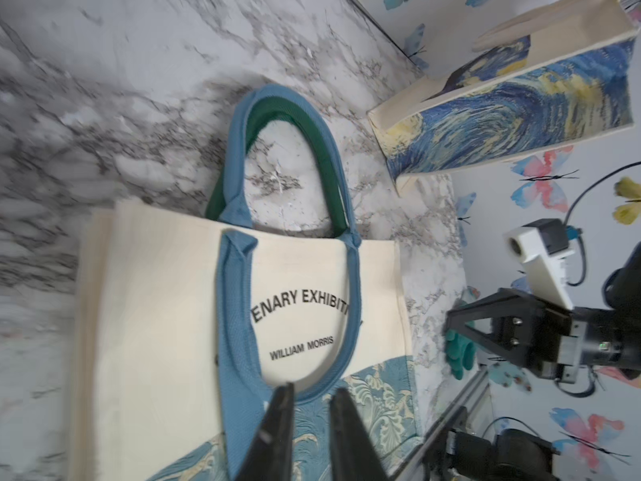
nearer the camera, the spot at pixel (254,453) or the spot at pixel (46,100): The spot at pixel (254,453)
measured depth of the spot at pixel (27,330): 14.7 centimeters
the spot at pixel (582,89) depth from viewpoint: 35.0 centimeters
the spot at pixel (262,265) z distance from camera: 23.2 centimeters
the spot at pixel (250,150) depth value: 27.7 centimeters
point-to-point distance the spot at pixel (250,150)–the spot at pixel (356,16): 38.0 centimeters
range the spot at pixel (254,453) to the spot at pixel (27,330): 17.6 centimeters
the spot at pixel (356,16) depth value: 48.8 centimeters
